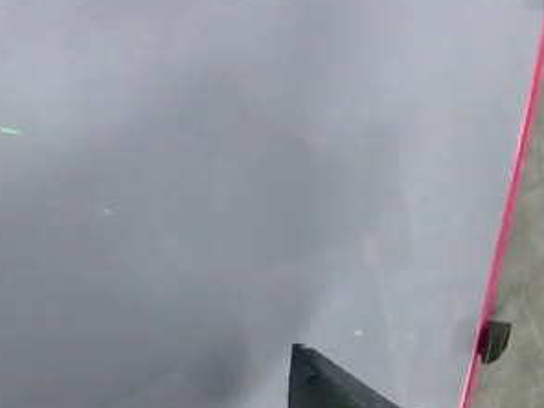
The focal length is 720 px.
Between the point at (142, 324) and the point at (355, 79), the more distant from the lens is the point at (355, 79).
Of the two, the point at (524, 269) and the point at (517, 34), the one nearest the camera is the point at (517, 34).
Comparing the point at (214, 274) and the point at (454, 226), the more distant object is the point at (454, 226).
